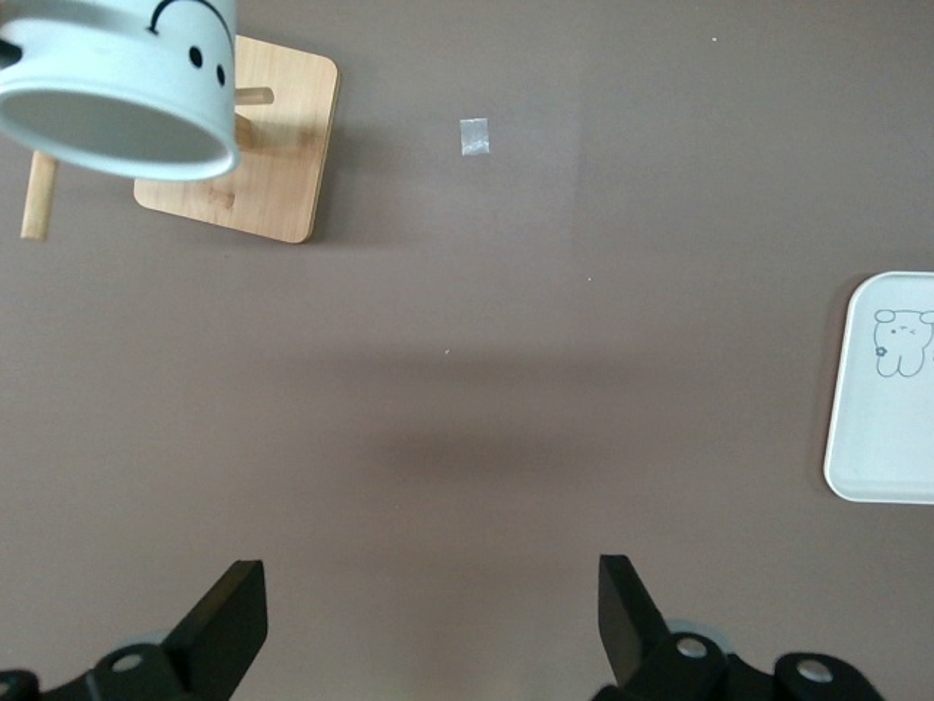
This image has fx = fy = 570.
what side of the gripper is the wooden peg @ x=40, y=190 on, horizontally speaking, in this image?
left

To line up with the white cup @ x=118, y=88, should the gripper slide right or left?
left

